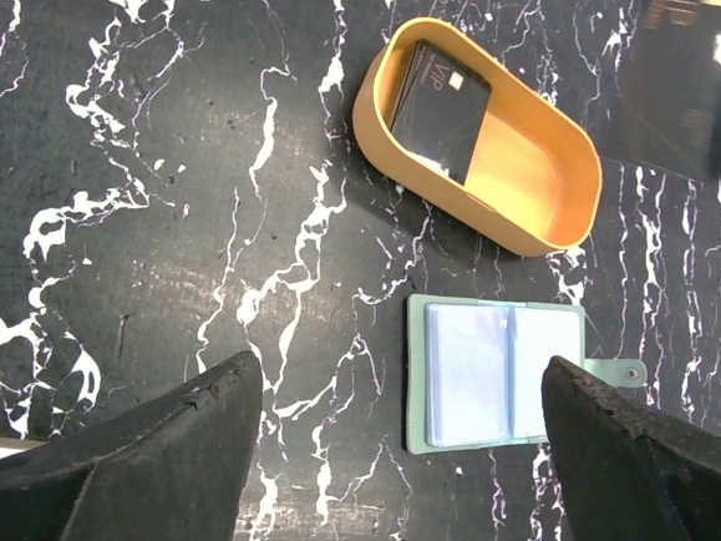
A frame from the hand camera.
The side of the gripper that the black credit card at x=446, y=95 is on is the right.
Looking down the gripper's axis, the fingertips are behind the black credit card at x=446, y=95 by 0.255 m.
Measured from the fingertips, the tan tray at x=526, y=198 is 0.299 m away.
